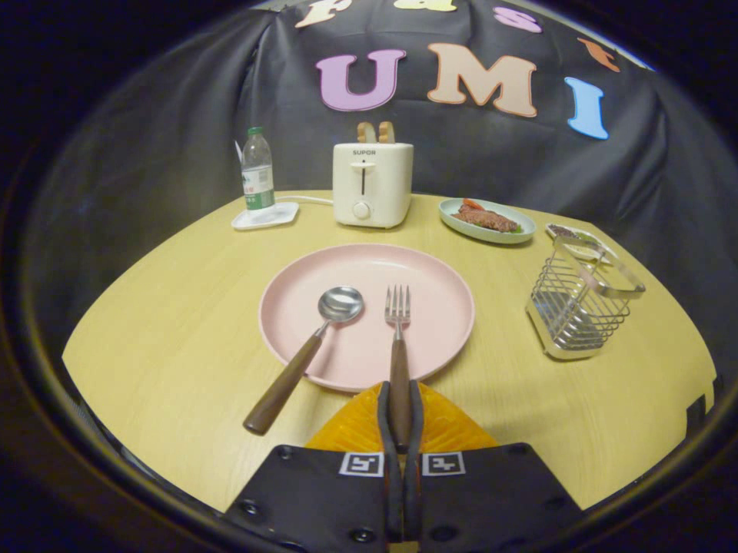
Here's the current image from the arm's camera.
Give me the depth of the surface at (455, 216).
45 centimetres
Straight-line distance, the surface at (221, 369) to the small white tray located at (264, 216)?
37 centimetres
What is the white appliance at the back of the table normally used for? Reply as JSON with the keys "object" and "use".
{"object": "toaster", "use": "toasting slices of bread"}
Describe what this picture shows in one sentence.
A gripper holds a fork by its handle over a pink plate with a spoon on it, on a light wooden table with a white toaster, a bottle, dishes of food and a wire basket, in front of a dark cloth decorated with colourful letters.
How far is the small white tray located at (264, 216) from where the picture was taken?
48 centimetres
